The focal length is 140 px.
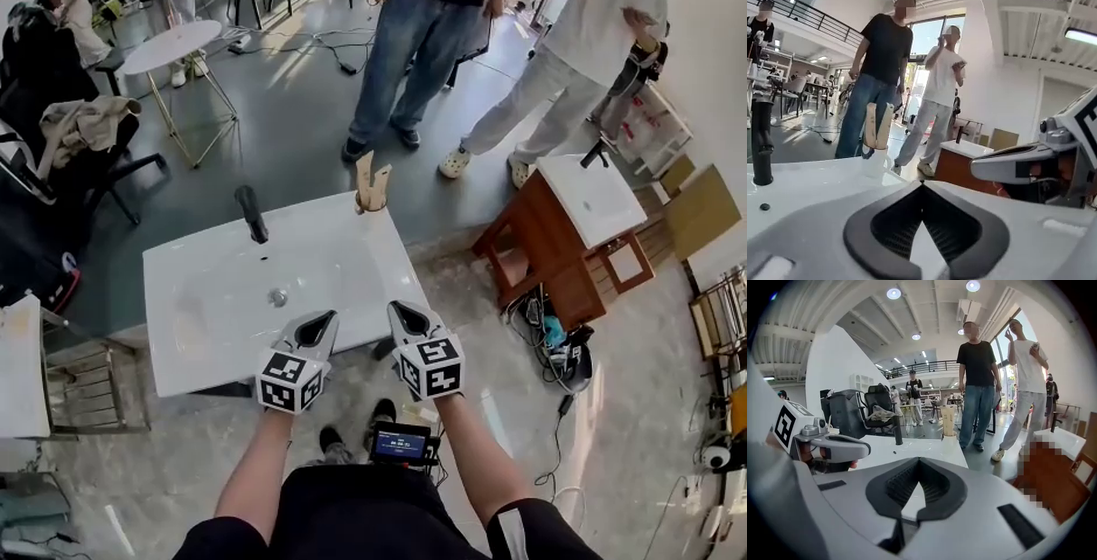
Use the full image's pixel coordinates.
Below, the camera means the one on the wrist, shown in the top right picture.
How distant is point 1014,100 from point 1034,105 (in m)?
0.504

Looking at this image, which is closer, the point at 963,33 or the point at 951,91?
the point at 951,91

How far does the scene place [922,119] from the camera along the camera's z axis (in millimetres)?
1384

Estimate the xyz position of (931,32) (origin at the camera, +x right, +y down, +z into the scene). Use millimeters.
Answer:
(332, -3964, 4056)

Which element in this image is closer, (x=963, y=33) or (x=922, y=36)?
(x=963, y=33)

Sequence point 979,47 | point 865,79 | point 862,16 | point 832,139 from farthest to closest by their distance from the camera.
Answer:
point 862,16, point 979,47, point 832,139, point 865,79

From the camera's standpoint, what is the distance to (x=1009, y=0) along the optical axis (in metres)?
1.055

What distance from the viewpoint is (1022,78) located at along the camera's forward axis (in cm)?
265.2

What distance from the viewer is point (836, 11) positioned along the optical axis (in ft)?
10.760

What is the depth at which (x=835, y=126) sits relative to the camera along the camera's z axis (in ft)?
7.749

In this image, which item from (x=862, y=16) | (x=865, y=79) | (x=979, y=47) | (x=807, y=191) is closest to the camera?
(x=807, y=191)

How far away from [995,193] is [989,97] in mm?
2853

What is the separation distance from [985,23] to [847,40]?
5207 mm

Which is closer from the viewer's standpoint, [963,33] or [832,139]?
[832,139]

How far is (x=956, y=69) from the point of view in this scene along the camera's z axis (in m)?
1.253

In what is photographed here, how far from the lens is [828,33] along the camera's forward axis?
3.587 metres

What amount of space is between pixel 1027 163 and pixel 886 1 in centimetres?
780.2

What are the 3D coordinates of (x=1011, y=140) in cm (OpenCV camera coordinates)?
(214.8, 7.4, 296.9)

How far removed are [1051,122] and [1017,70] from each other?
3.759 meters

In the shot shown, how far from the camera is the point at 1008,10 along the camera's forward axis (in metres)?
1.166

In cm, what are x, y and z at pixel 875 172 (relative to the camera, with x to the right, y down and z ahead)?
(-13.3, 9.6, 39.2)

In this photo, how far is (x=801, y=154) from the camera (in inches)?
44.55

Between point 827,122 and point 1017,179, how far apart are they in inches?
119.82
